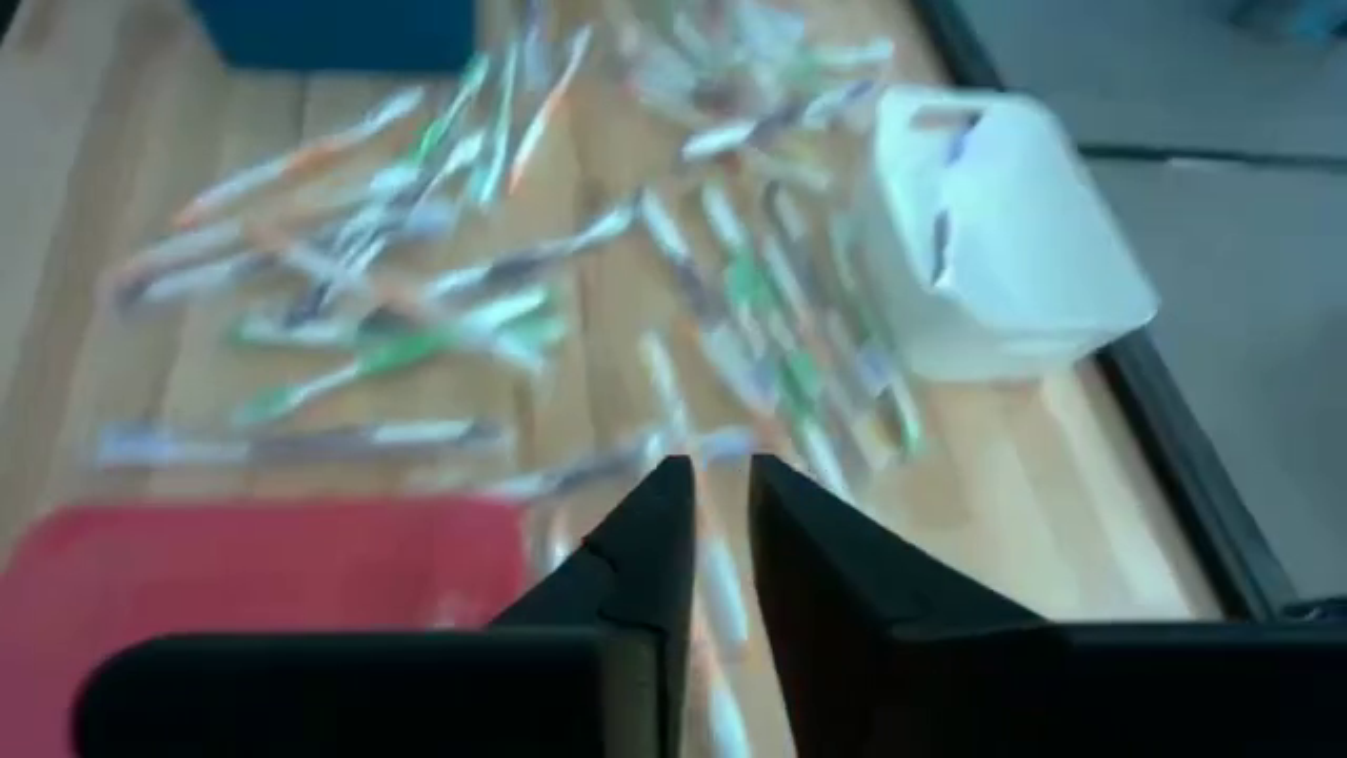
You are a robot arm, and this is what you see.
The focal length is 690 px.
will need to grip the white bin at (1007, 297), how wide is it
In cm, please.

16.3 cm.

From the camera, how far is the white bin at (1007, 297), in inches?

19.2 in.

